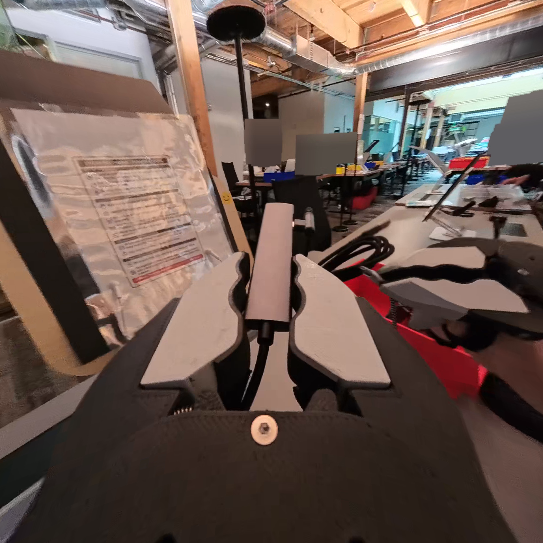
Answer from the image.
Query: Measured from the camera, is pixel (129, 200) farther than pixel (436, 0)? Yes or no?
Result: No.
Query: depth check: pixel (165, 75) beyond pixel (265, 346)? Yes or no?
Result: Yes.
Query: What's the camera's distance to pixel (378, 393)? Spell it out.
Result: Six centimetres.
